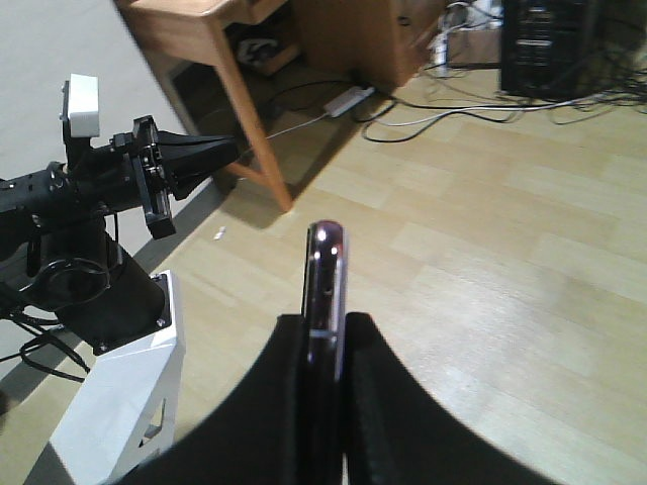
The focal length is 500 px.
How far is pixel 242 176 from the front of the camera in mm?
1785

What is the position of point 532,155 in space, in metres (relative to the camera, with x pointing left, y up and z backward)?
(-0.667, 0.224, -1.612)

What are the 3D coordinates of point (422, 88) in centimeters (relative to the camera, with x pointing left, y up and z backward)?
(-38.9, 54.3, -198.9)

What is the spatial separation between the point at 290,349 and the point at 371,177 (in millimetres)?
1654

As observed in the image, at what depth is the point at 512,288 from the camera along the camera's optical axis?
1.32m

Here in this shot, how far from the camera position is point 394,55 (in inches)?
75.82

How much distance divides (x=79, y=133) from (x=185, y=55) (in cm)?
105.6

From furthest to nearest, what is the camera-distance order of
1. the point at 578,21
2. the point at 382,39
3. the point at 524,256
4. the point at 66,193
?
the point at 382,39
the point at 578,21
the point at 524,256
the point at 66,193

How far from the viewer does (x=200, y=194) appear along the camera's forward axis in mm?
1749

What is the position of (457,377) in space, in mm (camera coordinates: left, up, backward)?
(-320, -367, -1206)

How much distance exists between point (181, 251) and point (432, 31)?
1.31 meters

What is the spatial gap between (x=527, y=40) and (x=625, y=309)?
918 millimetres

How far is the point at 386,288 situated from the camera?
1420 mm

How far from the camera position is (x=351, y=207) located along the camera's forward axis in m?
1.66

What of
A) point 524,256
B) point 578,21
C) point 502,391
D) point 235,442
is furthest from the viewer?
point 578,21

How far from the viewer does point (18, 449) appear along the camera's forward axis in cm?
138.2

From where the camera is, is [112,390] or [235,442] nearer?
[235,442]

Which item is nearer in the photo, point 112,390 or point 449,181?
point 112,390

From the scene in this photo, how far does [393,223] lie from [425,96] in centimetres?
65.1

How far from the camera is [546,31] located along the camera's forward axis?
159.1 cm

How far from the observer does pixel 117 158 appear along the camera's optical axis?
44.1 centimetres

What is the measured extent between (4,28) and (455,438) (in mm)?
1379
